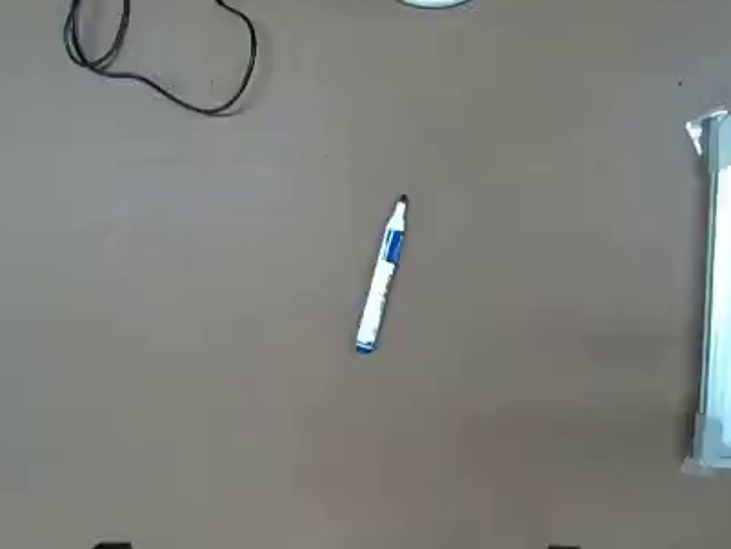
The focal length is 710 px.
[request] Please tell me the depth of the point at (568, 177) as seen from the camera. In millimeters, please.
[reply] roughly 594 mm
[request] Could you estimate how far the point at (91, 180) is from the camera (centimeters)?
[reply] roughly 62.1 cm
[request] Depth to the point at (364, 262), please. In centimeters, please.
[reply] roughly 60.7 cm
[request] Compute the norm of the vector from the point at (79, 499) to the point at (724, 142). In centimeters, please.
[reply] roughly 63.7 cm
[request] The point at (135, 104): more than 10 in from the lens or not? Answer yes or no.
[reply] yes
